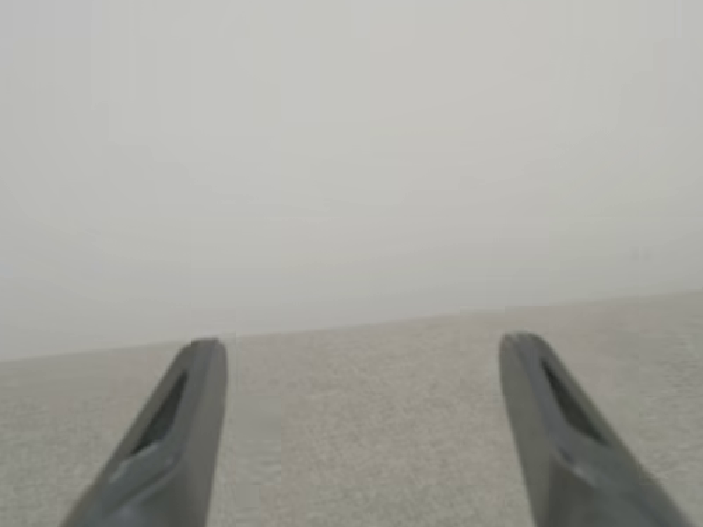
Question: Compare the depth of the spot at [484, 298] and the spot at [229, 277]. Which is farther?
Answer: The spot at [484, 298].

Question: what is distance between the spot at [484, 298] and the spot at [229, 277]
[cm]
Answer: 24.6 cm.

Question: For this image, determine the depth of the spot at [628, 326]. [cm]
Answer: 38.8 cm.

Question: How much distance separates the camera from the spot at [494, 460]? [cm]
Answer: 28.8 cm.

